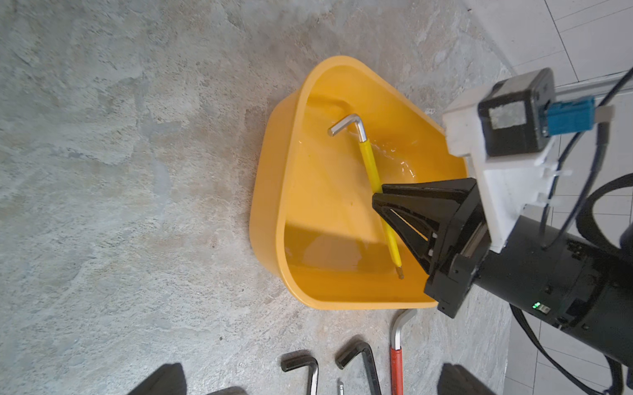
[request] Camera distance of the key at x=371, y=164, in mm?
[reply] Maybe 271 mm.
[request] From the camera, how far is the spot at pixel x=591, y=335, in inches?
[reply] Estimated at 7.1 in.
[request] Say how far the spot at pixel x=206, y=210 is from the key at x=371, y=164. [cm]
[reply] Approximately 15.4 cm.
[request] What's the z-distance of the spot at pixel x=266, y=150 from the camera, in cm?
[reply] Approximately 20.6 cm.
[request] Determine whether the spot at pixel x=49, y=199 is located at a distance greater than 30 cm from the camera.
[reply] No.
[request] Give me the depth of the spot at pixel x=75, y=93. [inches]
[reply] Close to 6.1 in.
